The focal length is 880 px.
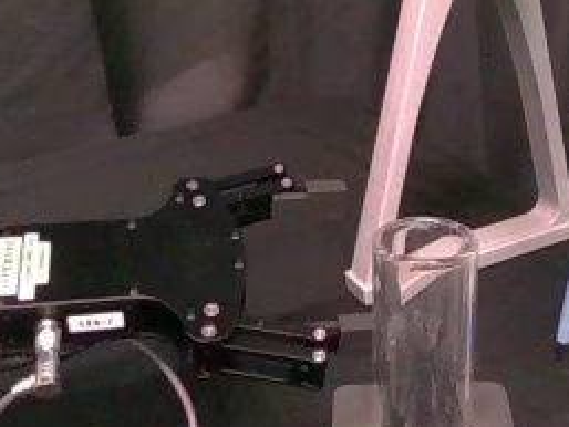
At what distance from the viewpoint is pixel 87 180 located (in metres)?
0.711

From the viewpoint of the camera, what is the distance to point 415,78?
479 mm

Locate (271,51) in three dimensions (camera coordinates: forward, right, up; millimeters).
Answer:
(816, -12, 153)

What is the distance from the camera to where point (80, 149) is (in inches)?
30.09

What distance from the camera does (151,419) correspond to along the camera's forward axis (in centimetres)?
44.4

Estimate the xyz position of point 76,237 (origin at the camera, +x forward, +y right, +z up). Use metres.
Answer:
(0.358, -0.082, -0.009)

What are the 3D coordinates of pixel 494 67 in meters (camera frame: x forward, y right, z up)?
(0.903, 0.223, 0.155)

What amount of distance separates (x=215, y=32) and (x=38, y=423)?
436 millimetres

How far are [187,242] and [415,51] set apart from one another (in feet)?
0.611

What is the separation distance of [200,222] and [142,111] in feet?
1.449

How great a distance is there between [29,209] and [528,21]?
1.296 ft

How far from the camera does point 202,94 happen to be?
80.8cm

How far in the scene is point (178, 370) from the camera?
1.498 feet

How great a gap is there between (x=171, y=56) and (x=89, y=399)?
1.306 feet

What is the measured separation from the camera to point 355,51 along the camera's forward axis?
32.94 inches

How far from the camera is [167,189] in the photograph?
69.0 cm

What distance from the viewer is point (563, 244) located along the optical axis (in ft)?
1.889
